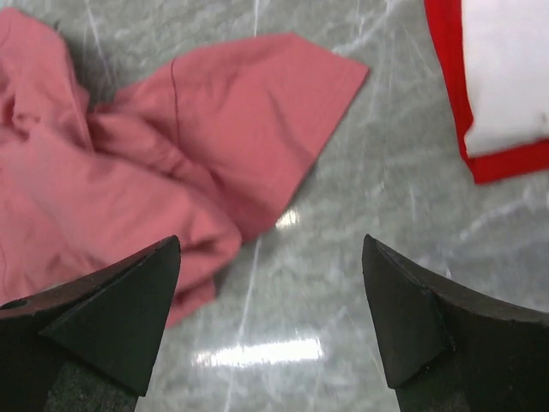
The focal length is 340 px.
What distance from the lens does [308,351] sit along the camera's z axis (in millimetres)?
280

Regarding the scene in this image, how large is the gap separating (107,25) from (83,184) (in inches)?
8.37

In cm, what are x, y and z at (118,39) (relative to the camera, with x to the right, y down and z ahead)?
(-17.3, -17.5, 35.5)

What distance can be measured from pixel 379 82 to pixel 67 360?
0.28m

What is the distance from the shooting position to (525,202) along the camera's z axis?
0.24 metres

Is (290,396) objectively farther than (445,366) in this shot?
Yes

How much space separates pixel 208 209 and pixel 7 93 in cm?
33.3

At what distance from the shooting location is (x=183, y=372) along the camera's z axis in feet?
1.02

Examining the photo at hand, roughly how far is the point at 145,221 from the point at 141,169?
39mm

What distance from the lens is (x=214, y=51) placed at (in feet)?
1.01

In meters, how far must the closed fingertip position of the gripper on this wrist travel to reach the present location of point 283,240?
0.14

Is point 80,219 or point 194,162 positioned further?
point 194,162

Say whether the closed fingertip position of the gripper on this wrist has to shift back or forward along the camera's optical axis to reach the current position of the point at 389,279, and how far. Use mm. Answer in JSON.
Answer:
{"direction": "back", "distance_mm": 38}

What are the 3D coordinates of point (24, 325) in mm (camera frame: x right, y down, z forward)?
(-47, 22, 61)

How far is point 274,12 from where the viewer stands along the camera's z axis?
1.012 feet

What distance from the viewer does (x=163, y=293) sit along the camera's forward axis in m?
0.13

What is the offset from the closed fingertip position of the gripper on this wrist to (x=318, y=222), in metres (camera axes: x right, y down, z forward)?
(0.036, -0.003, 0.136)

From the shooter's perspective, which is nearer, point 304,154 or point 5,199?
point 304,154

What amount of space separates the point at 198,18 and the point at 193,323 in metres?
0.29

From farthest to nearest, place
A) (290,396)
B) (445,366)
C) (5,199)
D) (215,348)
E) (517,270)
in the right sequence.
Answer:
(5,199) > (215,348) > (290,396) > (517,270) > (445,366)

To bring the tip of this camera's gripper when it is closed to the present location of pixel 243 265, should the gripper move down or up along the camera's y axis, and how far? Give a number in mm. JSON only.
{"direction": "down", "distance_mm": 36}

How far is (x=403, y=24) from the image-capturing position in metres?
0.28

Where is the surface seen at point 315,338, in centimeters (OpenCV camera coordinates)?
(2.8, 11.1, 28.0)

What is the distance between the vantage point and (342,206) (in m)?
0.28

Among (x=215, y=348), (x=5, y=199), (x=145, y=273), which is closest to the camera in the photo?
(x=145, y=273)

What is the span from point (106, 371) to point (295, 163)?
226 mm

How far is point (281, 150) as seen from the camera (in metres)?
0.30
